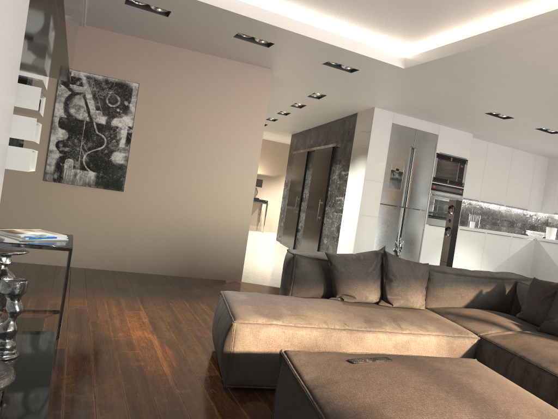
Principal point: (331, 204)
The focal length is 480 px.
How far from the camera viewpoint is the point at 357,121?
7.33 m

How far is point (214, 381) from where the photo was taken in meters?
2.65

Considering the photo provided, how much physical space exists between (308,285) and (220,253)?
241cm

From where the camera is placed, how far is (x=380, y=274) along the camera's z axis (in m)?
3.40

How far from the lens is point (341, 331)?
8.90 feet

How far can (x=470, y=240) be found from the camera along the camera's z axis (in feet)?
25.7

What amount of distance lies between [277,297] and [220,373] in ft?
1.92

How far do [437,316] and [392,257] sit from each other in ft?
1.65

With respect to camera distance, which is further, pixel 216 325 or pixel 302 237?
pixel 302 237

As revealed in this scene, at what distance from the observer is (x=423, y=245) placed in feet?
24.3

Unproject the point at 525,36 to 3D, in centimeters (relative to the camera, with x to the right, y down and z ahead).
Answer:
(143, -124, 354)

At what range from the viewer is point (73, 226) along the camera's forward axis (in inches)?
197

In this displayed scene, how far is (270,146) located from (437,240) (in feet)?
22.6

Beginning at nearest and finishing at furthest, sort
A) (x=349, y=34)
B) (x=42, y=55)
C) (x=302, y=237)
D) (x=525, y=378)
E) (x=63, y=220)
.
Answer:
(x=42, y=55), (x=525, y=378), (x=349, y=34), (x=63, y=220), (x=302, y=237)

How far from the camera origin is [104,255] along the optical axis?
5.12 m

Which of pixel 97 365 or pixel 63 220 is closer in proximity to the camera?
pixel 97 365

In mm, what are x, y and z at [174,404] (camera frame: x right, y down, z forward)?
(-758, 962, 2310)

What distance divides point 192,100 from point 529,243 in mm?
6265

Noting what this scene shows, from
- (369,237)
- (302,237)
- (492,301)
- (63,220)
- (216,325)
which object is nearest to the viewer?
(216,325)

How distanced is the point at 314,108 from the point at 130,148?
3.23 metres

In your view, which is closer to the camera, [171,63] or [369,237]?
[171,63]

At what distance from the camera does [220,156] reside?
5.45 metres

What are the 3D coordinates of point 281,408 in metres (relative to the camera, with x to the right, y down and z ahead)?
(-0.20, 0.83, 1.95)
